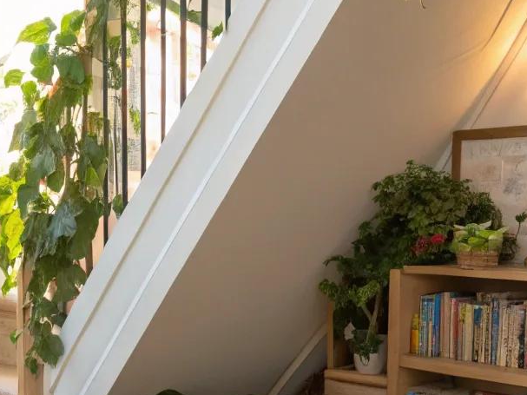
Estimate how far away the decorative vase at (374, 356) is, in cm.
314.8
